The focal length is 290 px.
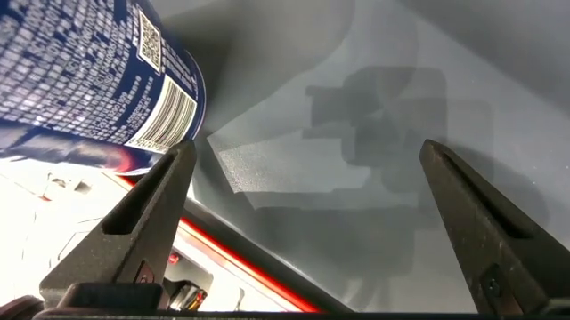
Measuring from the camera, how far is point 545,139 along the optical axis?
5.90 inches

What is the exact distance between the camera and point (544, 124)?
5.91 inches

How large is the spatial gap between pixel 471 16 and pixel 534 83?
47 millimetres

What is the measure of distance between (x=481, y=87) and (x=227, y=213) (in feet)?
0.471

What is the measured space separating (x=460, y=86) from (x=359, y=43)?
0.185 feet

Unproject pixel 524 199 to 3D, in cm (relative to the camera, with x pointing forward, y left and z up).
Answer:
(15.3, -12.3, -2.0)

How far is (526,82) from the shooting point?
0.497ft

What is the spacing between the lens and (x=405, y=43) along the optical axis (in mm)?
150

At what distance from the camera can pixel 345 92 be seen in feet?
0.478

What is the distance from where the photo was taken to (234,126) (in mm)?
146

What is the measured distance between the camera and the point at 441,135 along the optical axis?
15.1cm

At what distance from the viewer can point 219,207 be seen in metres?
0.143

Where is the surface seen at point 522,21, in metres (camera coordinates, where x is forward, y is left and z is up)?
(0.152, -0.121, 0.072)

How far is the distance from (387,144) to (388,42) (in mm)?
53

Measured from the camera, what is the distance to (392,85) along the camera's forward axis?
148mm

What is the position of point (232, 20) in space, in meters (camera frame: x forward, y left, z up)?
(0.148, 0.027, 0.072)

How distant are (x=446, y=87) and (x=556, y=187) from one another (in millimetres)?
75

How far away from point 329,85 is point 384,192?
6.1 centimetres
